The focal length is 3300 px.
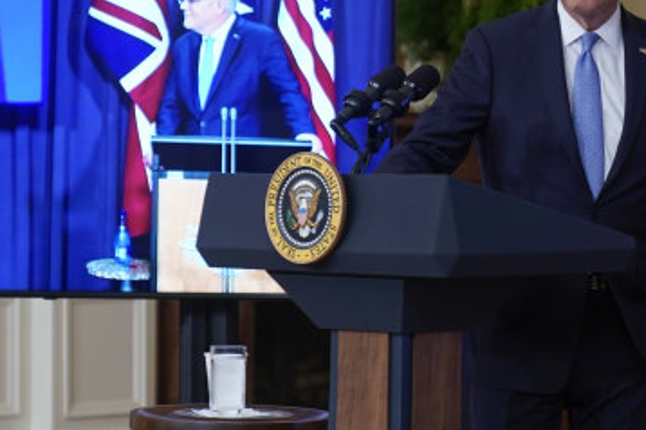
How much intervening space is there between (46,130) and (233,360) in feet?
3.23

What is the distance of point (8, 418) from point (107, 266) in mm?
5424

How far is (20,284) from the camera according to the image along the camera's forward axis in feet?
25.5

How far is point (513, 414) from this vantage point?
6.12 m

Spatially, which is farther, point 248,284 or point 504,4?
point 504,4

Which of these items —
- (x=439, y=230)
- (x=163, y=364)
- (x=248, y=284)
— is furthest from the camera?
(x=163, y=364)

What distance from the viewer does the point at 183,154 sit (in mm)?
7738

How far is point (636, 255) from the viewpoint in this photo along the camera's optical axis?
20.1ft

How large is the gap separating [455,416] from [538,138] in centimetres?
88

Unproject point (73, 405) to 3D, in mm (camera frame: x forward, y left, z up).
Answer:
(13159, 999, -761)

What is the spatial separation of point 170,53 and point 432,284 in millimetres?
2685

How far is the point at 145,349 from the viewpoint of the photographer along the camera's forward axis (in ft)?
44.2

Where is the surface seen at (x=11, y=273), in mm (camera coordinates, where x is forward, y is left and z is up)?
(7780, 736, -139)

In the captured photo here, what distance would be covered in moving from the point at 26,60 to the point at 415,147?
185 cm

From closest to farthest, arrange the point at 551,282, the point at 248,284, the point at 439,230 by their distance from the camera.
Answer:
the point at 439,230 → the point at 551,282 → the point at 248,284

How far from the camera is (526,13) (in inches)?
245

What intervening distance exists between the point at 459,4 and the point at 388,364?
1034cm

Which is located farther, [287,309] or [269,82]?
[287,309]

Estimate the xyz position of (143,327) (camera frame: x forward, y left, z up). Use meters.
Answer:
(13.45, 0.73, -0.46)

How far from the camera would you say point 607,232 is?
523 cm

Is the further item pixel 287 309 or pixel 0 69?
pixel 287 309

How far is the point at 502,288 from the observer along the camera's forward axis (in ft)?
17.6

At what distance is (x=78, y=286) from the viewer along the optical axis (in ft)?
25.4
